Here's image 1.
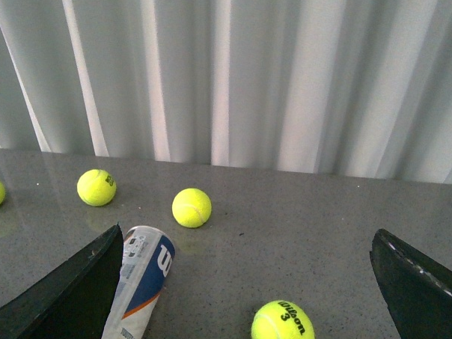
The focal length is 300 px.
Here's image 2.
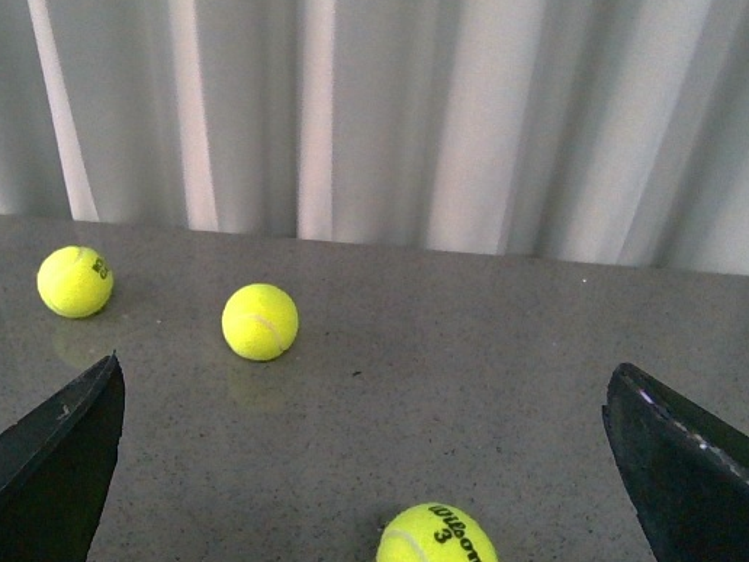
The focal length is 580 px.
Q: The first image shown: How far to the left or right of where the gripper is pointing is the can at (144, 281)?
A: 9.5 centimeters left.
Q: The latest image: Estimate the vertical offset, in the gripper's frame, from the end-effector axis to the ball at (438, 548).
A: Looks like 21.7 centimeters down.
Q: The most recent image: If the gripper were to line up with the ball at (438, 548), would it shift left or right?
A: I'm going with right.
